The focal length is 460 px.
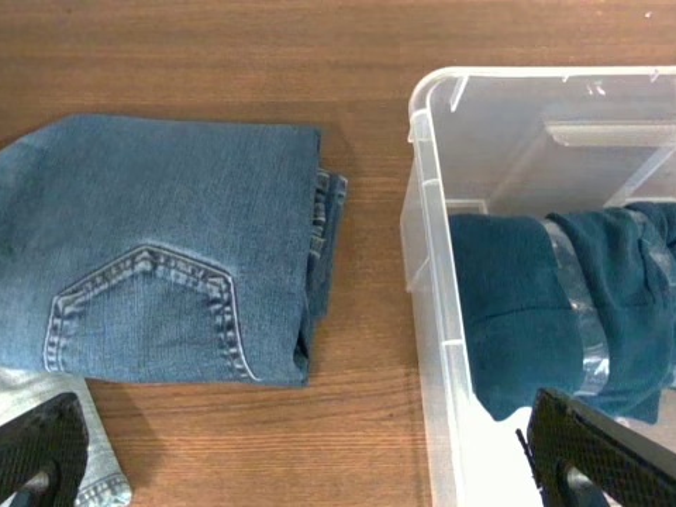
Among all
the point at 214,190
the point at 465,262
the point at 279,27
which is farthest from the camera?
the point at 279,27

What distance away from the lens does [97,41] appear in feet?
1.419

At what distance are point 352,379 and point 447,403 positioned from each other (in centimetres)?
13.5

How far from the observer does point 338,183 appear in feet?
1.178

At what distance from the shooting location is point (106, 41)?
0.433 meters

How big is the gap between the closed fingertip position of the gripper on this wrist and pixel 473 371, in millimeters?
187

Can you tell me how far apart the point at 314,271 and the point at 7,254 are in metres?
0.203

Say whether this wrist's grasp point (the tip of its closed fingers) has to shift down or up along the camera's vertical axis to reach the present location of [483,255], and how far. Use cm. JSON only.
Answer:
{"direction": "up", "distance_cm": 3.3}

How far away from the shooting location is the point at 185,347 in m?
0.278

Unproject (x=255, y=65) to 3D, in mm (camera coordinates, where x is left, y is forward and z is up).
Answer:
(79, 431, 179)

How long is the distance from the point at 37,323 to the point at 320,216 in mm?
197

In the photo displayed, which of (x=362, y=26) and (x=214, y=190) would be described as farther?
(x=362, y=26)

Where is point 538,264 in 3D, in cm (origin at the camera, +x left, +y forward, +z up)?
(-12.0, 28.2, -0.6)

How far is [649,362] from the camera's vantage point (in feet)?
0.860

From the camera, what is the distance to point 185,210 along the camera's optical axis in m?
0.304

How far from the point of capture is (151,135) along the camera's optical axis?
34.9 cm

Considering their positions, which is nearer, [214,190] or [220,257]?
[220,257]

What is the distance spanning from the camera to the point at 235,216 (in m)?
0.303

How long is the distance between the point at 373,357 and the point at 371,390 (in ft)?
0.079

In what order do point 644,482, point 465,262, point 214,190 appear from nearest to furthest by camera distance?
point 644,482 < point 465,262 < point 214,190

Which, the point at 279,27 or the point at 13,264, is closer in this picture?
the point at 13,264

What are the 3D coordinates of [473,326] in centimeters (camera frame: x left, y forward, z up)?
(-7.7, 26.6, -4.2)

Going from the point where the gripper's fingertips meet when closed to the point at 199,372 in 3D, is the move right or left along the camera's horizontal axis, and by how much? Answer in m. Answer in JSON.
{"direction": "left", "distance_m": 0.080}

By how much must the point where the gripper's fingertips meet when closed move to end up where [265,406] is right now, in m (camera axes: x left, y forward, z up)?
(0.044, 0.222, -0.073)

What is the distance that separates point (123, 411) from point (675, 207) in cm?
40.1

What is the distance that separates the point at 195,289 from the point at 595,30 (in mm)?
464

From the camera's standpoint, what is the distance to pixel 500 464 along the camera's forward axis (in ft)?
1.019
